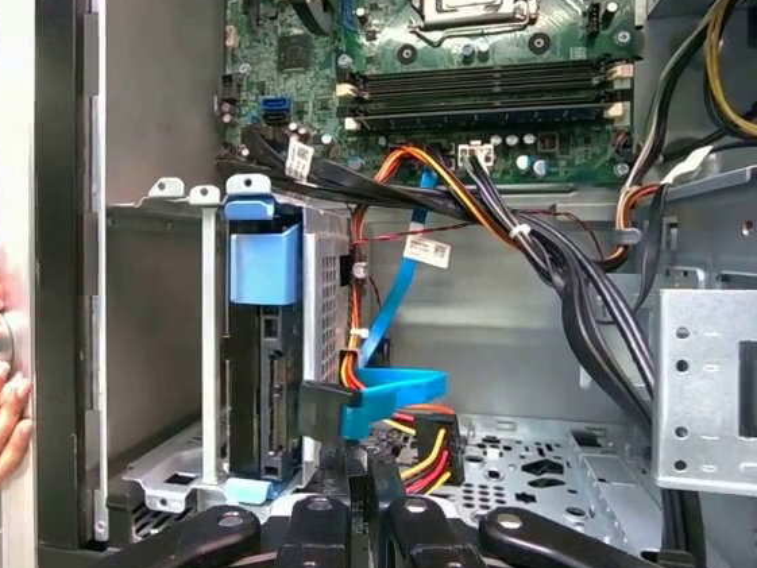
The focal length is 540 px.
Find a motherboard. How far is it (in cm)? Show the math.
Position in the image: (485, 43)
Endpoints: (227, 56), (636, 56)
Span in the image = 636 - 227 = 409 px
Physical span: about 24.2 cm
Depth = focal length * physical span / span in the image = 540 * 24.2 / 409 = 32.0 cm
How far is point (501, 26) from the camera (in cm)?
30.6
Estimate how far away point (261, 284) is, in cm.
19.9
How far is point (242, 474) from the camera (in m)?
0.206
